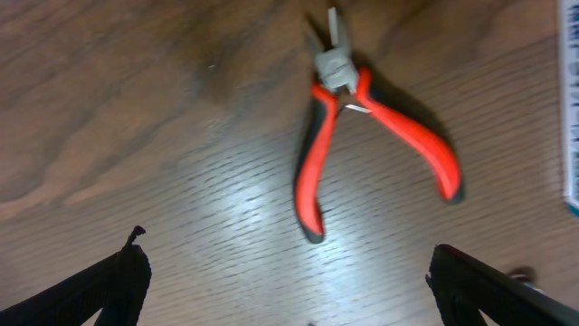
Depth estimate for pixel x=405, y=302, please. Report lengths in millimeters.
approximately 186 mm

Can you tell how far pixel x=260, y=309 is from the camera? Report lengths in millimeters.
approximately 193 mm

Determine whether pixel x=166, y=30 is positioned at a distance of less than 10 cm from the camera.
no

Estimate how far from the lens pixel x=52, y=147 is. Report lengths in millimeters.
approximately 150 mm

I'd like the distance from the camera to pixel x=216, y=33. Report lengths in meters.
approximately 0.124 m

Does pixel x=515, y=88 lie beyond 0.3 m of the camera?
no

